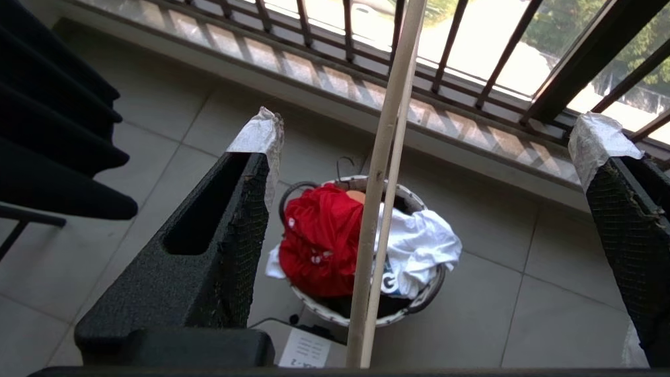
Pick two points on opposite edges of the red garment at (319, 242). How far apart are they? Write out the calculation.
Physical span ≈ 24.7 cm
Opposite edges: (313, 295), (326, 184)
Span in the image = sqrt((326 - 313)^2 + (295 - 184)^2) = 112 px
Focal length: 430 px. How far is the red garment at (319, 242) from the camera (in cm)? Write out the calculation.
Depth = focal length * physical span / span in the image = 430 * 24.7 / 112 = 94.8 cm
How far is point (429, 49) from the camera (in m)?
1.079
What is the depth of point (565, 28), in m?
0.865
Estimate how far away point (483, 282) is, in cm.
129.7
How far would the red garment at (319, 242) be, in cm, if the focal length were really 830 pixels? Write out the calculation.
Depth = focal length * physical span / span in the image = 830 * 24.7 / 112 = 183.0 cm
